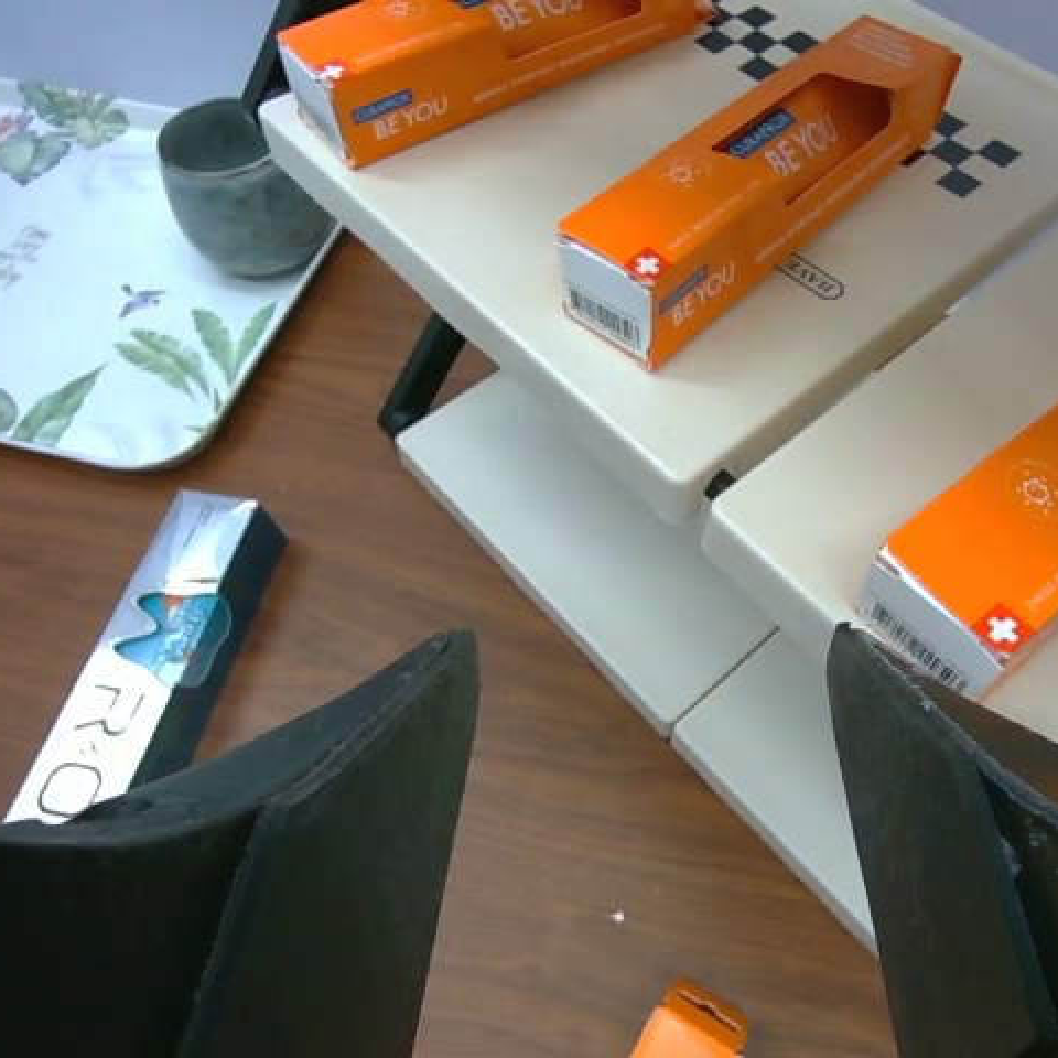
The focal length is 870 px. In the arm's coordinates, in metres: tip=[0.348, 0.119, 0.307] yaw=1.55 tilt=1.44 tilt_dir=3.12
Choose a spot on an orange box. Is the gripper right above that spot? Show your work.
Orange box: at (677, 241)
Spot straight below the gripper: (658, 918)
Gap right in the image ≈ 0.006 m
Gap up in the image ≈ 0.131 m
Image right, in the arm's axes = (cos(yaw), sin(yaw)) = (cos(1.55), sin(1.55)) = (0.021, 1.000)
Image up, in the arm's axes = (-sin(yaw), cos(yaw)) = (-1.000, 0.021)
Move = gap right × image right + gap up × image up = 0.006 × (0.021, 1.000) + 0.131 × (-1.000, 0.021) = (-0.131, 0.009) m
New position = tip + move = (0.348, 0.119) + (-0.131, 0.009) = (0.217, 0.128) m
Distance to move = √((-0.131)² + 0.009²) = 0.131 m
Lined up (within 0.02 m)? 0.131 ≥ 0.02, so no
